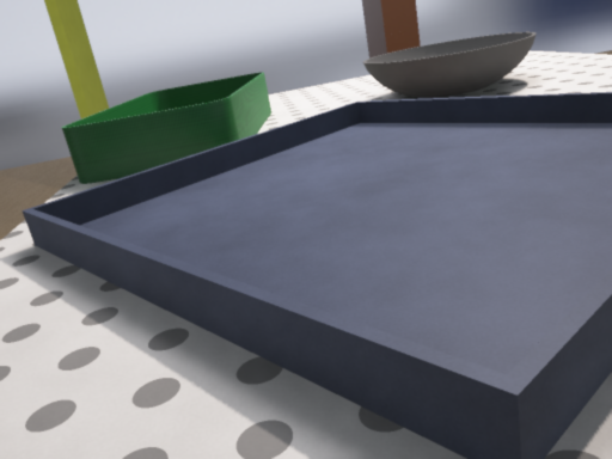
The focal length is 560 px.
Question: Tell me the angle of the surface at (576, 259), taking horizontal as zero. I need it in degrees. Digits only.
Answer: 0

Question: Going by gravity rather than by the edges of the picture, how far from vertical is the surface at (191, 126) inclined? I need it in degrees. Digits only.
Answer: 0

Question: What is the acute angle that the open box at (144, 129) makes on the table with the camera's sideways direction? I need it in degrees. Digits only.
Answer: 87

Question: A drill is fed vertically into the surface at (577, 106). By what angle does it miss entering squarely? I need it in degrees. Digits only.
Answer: 90

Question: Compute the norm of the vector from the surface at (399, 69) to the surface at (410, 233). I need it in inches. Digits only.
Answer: 12.1

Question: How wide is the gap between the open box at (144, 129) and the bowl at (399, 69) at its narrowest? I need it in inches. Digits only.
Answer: 4.1

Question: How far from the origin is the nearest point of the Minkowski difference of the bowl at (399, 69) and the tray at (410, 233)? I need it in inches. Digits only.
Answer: 2.5

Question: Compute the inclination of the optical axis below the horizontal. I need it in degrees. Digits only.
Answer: 20

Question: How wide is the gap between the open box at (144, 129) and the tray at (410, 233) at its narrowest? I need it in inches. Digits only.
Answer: 1.5

